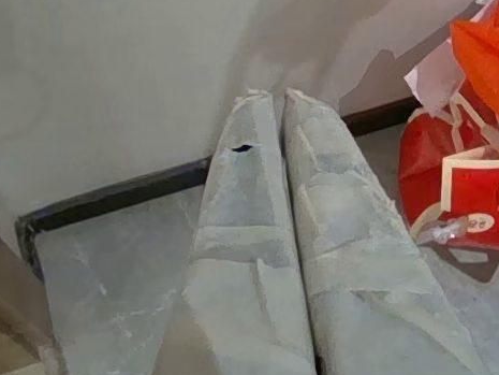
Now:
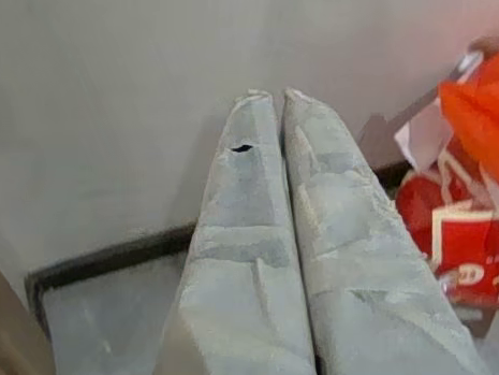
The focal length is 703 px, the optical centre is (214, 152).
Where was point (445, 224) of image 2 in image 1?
[456, 170]
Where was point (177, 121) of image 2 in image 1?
[171, 63]
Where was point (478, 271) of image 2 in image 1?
[488, 220]
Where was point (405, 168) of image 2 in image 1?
[413, 105]
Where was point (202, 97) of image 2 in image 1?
[198, 37]
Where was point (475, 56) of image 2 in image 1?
out of view
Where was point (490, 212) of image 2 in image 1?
out of view
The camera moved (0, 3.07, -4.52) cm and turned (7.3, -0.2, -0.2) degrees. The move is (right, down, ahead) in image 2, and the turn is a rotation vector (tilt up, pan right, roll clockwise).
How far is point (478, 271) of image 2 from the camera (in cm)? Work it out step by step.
In image 1: (488, 220)
Lens distortion: small
With the camera's turn undone = (488, 220) rotated by (-7.3, 0.2, 0.2) degrees = (496, 313)
Parallax in y = 313 − 271 = 42 px
Pixels from centre = 313 − 152 = 161 px
Depth = (focal length × move down − pixels from centre × move ahead) ÷ parallax = (703 × 3.07 − 161 × (-4.52)) ÷ 42 = (2158.21 − (-727.72)) ÷ 42 = 2885.93 ÷ 42 = 68.7 cm
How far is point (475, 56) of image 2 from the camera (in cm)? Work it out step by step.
In image 1: out of view, so can't triangulate
Depth by eye ≈ 75.5 cm
